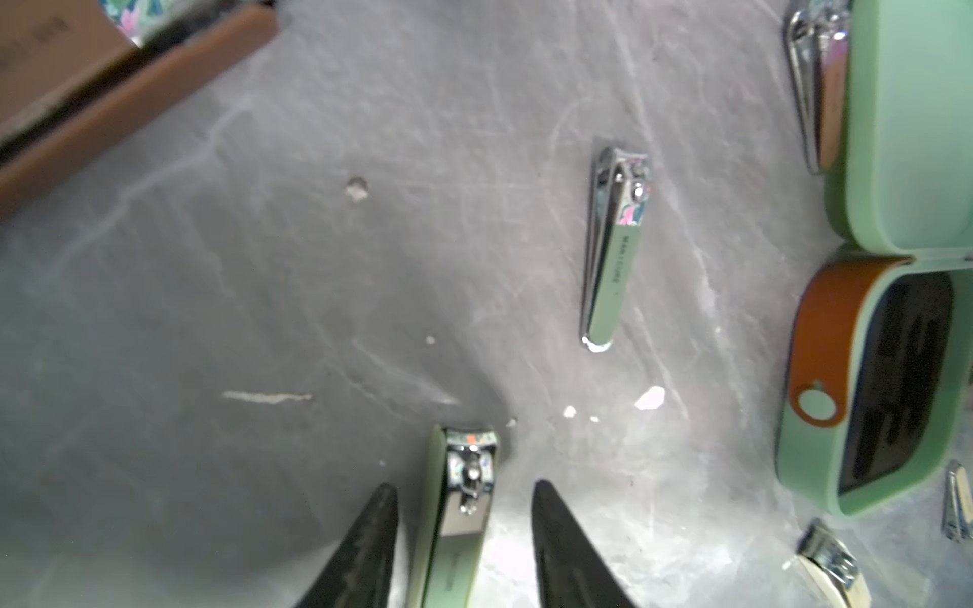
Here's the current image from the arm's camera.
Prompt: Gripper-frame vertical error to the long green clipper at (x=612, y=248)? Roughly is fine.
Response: The gripper's vertical error to the long green clipper at (x=612, y=248), expressed in its own frame, is 56 mm up.

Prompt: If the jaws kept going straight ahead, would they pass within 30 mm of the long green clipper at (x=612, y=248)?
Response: Nope

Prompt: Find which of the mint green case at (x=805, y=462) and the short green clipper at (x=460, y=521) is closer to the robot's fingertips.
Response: Should be the short green clipper.

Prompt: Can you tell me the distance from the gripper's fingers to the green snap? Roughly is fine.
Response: Looks like 152 mm.

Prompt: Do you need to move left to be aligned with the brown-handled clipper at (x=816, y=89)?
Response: Nope

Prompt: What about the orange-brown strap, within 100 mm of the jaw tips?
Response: Nope

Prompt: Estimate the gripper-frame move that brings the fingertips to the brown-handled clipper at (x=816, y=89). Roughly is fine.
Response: Go 129 mm to the right, 98 mm up and 84 mm forward.

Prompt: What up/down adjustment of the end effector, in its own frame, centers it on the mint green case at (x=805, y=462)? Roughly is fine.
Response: In the gripper's own frame, the vertical correction needed to align with the mint green case at (x=805, y=462) is 35 mm down.

